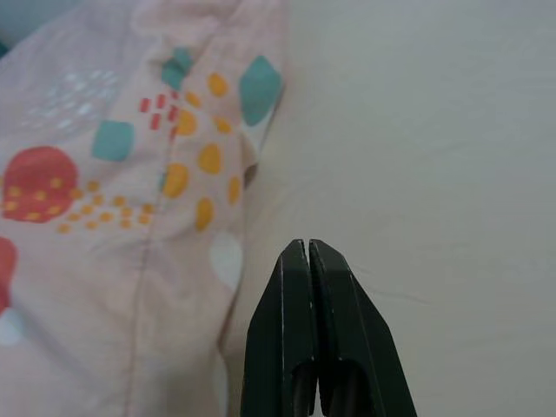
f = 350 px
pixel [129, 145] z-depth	157 mm
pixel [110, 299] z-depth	134 mm
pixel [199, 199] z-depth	173 mm
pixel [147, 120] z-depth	164 mm
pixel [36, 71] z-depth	205 mm
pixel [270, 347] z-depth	68 mm
